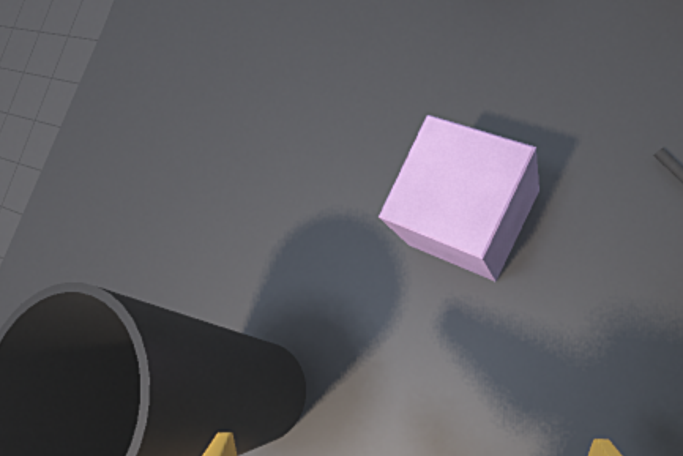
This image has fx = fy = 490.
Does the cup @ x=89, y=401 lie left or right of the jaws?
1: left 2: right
1: left
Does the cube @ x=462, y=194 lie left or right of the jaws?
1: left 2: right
2: right
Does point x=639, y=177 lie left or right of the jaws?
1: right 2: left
1: right
